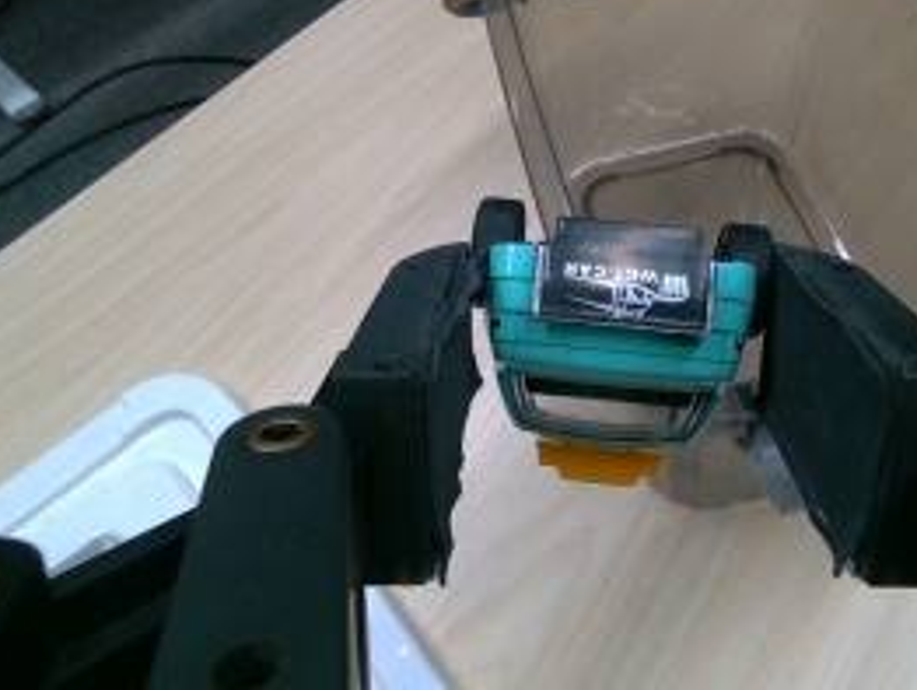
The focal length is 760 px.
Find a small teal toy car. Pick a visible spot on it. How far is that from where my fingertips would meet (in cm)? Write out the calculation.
Where the fingertips would meet: at (621, 320), depth ≈ 11.4 cm
Small teal toy car: at (610, 323), depth ≈ 10.0 cm
Ahead = object depth - fingertip depth = 10.0 - 11.4 = -1.4 cm
Right of the fingertips ≈ -0.3 cm
Down from the fingertips ≈ 0.0 cm
Total distance = √(ahead² + right² + down²) = √((-1.4)² + (-0.3)² + 0.0²) = 1.4 cm
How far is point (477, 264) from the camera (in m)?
0.106
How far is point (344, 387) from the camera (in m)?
0.073
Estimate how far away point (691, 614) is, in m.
0.281
